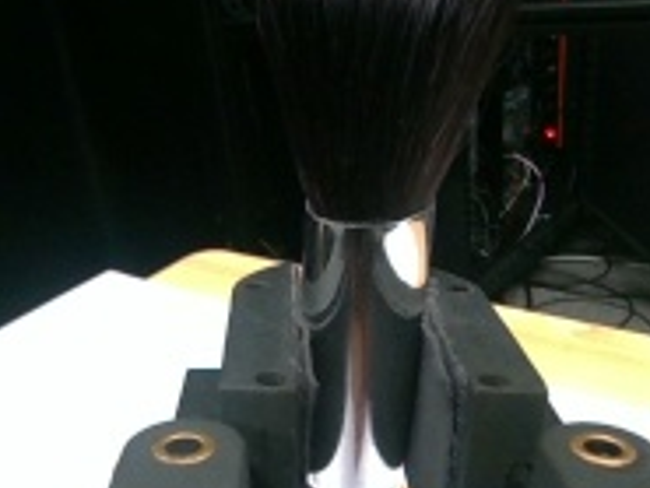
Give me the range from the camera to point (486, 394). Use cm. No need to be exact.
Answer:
Roughly 8 cm from the viewpoint.
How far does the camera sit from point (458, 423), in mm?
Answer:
Somewhere near 78 mm.
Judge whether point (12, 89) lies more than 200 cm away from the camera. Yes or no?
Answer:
No
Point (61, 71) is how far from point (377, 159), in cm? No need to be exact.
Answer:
Estimated: 130 cm.
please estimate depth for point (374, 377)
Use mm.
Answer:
Somewhere near 90 mm.
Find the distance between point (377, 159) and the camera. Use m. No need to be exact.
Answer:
Its depth is about 0.08 m.
